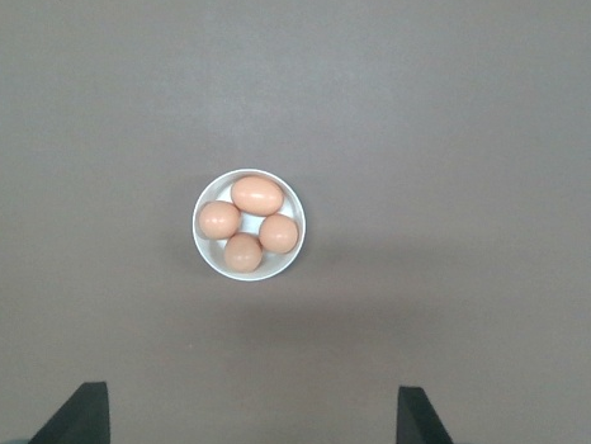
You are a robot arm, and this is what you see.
Q1. Quick check: width of the bowl @ (x=274, y=264)? Answer in a sentence.
A1. The physical width of the bowl @ (x=274, y=264) comes out to 12 centimeters.

Q2. Find the distance between the bowl @ (x=274, y=264) and the camera. Answer in a sentence.
A2. The bowl @ (x=274, y=264) has a depth from the camera of 53 centimeters.

Q3. What's the spatial distance between the bowl @ (x=274, y=264) and the small smooth orange-brown egg @ (x=279, y=230)? Answer in a sentence.
A3. The Euclidean distance from the bowl @ (x=274, y=264) to the small smooth orange-brown egg @ (x=279, y=230) measures 4 centimeters.

Q4. How far is the small smooth orange-brown egg @ (x=279, y=230) from me, looking through this camera? Answer in a sentence.
A4. Relative to the camera, the small smooth orange-brown egg @ (x=279, y=230) sits at a depth of 52 centimeters.

Q5. Any idea how wide the small smooth orange-brown egg @ (x=279, y=230) is? Answer in a sentence.
A5. The true width of the small smooth orange-brown egg @ (x=279, y=230) is 4 centimeters.

